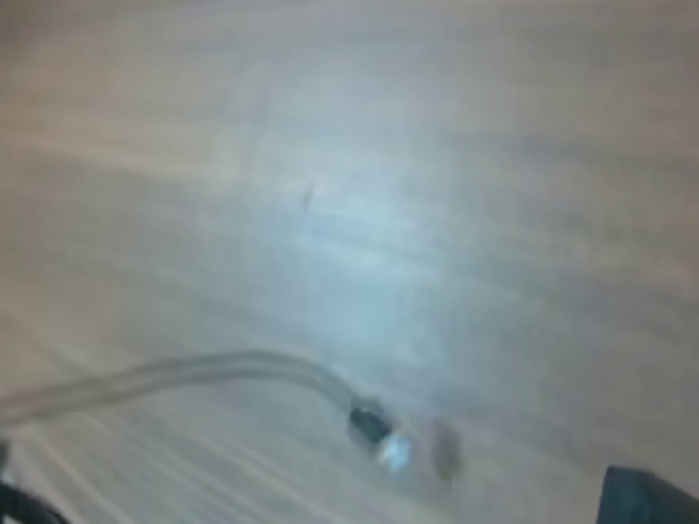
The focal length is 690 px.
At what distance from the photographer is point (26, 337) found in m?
0.54

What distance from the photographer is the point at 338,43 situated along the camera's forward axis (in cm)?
43.1

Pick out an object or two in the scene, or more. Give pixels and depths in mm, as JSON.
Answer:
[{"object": "blurred plug", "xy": [379, 440], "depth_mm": 348}]

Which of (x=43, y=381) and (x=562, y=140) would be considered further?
(x=43, y=381)

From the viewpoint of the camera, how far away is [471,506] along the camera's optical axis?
1.033 feet

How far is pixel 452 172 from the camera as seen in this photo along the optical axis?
363 millimetres

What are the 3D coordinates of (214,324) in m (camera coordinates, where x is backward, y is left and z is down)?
(-0.429, 0.086, 0.039)

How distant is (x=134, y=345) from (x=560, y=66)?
321 mm

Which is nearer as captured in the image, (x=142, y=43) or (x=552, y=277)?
(x=552, y=277)

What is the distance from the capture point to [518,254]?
1.090 ft

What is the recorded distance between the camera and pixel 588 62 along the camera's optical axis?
33.7 centimetres

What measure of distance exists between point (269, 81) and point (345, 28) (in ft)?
0.21

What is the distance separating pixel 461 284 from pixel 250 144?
0.18 metres

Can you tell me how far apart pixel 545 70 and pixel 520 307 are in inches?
4.77

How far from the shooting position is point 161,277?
1.533ft

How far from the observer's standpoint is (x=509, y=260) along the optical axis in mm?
334

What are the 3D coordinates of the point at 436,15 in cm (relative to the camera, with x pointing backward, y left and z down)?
(-39.4, -4.9, -14.2)
